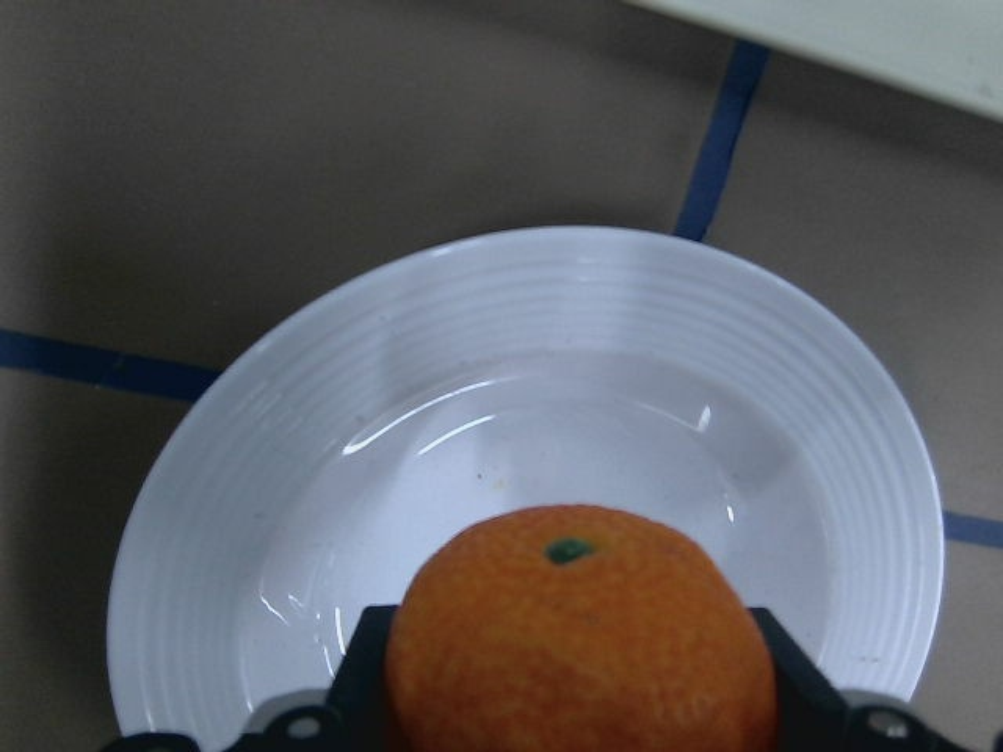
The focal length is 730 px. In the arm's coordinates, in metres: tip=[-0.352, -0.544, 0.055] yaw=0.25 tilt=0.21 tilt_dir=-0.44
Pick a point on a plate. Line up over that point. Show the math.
Plate: at (629, 368)
Going straight down, the gripper lands at: (514, 519)
Error right in the picture ≈ 0.027 m
Error up in the picture ≈ 0.051 m
Picture right, in the arm's axes = (cos(yaw), sin(yaw)) = (cos(0.25), sin(0.25)) = (0.969, 0.247)
Picture up, in the arm's axes = (-sin(yaw), cos(yaw)) = (-0.247, 0.969)
Move = error right × picture right + error up × picture up = 0.027 × (0.969, 0.247) + 0.051 × (-0.247, 0.969) = (0.014, 0.056) m
New position = tip + move = (-0.352, -0.544) + (0.014, 0.056) = (-0.338, -0.488) m
Distance to move = √(0.014² + 0.056²) = 0.058 m
Lined up already (within 0.02 m)? 0.058 ≥ 0.02, so no
